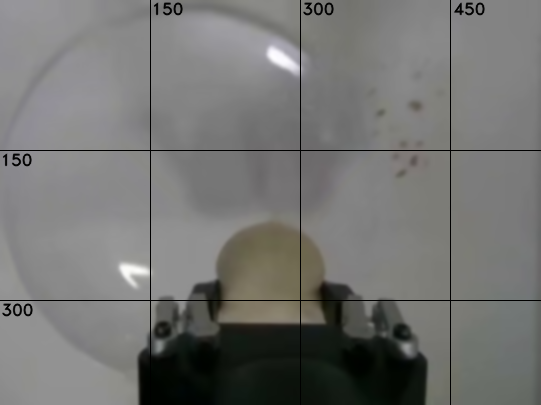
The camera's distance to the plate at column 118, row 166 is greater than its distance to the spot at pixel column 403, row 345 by 16.5 cm.
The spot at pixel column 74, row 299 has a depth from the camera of 29.5 cm.
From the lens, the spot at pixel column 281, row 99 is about 33.6 cm away.
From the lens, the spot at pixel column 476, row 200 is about 37.9 cm away.
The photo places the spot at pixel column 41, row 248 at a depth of 28.8 cm.
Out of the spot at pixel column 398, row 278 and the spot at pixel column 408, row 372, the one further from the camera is the spot at pixel column 398, row 278.
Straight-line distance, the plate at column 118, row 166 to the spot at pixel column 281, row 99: 15.9 cm.
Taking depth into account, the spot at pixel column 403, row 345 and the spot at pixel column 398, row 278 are 23.9 cm apart.
